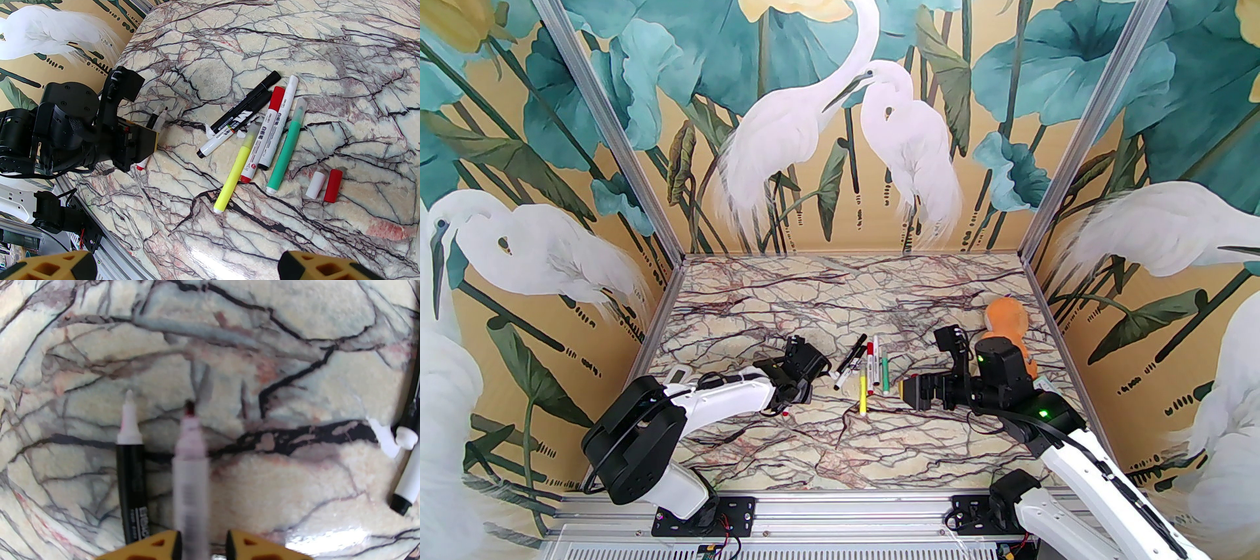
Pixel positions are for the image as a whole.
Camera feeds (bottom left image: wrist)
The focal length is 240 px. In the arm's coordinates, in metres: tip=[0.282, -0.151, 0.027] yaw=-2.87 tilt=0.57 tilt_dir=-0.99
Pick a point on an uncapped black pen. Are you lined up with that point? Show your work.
Uncapped black pen: pixel (132, 475)
Where the gripper would land: (195, 527)
Offset right in the picture ≈ -0.030 m
Offset up in the picture ≈ 0.022 m
Picture right, in the arm's axes = (cos(yaw), sin(yaw)) = (cos(-2.87), sin(-2.87)) = (-0.963, -0.268)
Picture up, in the arm's axes = (-sin(yaw), cos(yaw)) = (0.268, -0.963)
Move = offset right * picture right + offset up * picture up = -0.030 * (-0.963, -0.268) + 0.022 * (0.268, -0.963) = (0.035, -0.013) m
Target = tip + move = (0.282, -0.151) + (0.035, -0.013) = (0.317, -0.164) m
Length of the move = sqrt(0.035^2 + (-0.013)^2) = 0.037 m
Lined up (within 0.02 m)? 0.037 >= 0.02, so no
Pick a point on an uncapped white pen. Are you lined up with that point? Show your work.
Uncapped white pen: pixel (191, 475)
Where the gripper would land: (195, 527)
Offset right in the picture ≈ -0.002 m
Offset up in the picture ≈ 0.023 m
Picture right, in the arm's axes = (cos(yaw), sin(yaw)) = (cos(-2.87), sin(-2.87)) = (-0.963, -0.268)
Picture up, in the arm's axes = (-sin(yaw), cos(yaw)) = (0.268, -0.963)
Move = offset right * picture right + offset up * picture up = -0.002 * (-0.963, -0.268) + 0.023 * (0.268, -0.963) = (0.008, -0.022) m
Target = tip + move = (0.282, -0.151) + (0.008, -0.022) = (0.290, -0.173) m
Length of the move = sqrt(0.008^2 + (-0.022)^2) = 0.023 m
Lined up (within 0.02 m)? 0.023 >= 0.02, so no
